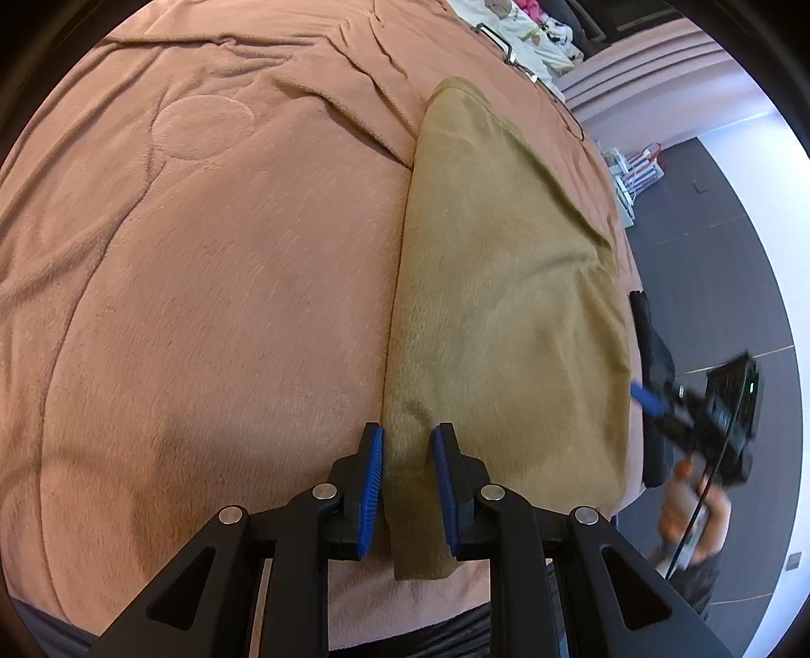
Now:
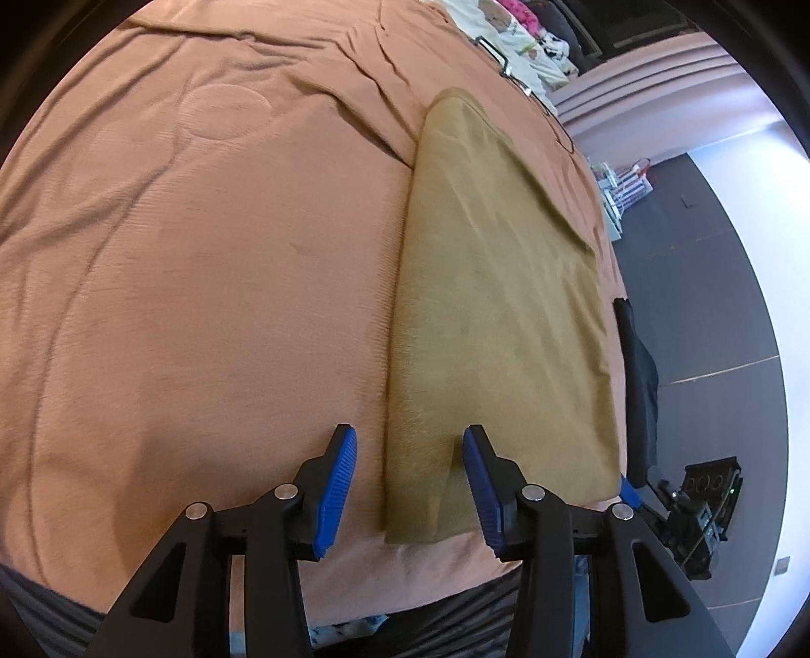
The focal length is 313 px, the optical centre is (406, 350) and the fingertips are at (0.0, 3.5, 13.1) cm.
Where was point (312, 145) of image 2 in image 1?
[298, 154]
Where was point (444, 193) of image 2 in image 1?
[445, 193]
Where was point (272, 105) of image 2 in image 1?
[255, 113]
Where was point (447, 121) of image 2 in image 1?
[447, 115]
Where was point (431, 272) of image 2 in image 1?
[430, 278]
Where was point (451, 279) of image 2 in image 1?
[453, 281]
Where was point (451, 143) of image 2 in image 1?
[452, 138]
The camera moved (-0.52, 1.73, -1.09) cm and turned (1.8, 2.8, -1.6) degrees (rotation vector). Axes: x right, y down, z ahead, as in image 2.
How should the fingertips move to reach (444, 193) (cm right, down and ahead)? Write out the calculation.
Match in image 1: (445, 193)
Lens distortion: too large to triangulate
Depth ≈ 16.8 cm
Right of the camera ≈ 2.2 cm
Down from the camera ≈ -9.3 cm
From the fingertips = (right, down, depth) - fingertips = (2.2, -9.3, 16.8) - (0.0, 3.5, 13.1) = (2.2, -12.8, 3.7) cm
Between the fingers? no
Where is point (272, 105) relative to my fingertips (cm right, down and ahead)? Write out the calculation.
Match in image 1: (255, 113)
Lens distortion: noticeable, but triangulation still works here
Corrected for the turn = (255, 113) rotated by (-1.8, -2.8, 1.6) degrees = (246, 118)
Shift in x = 246 - 272 = -26 px
Pixels from centre = 246 - 406 = -160 px
Depth = (focal length · move right - pixels from centre · move ahead) / shift = (313 · (-0.52) - (-160) · (-1.09)) / (-26) = (-162.76 - 174.4) / (-26) = -337.16 / (-26) = 13.0 cm
Right of the camera ≈ -8.0 cm
Down from the camera ≈ -14.6 cm
From the fingertips = (right, down, depth) - fingertips = (-8.0, -14.6, 13.0) - (0.0, 3.5, 13.1) = (-8.0, -18.1, -0.1) cm
Between the fingers? no
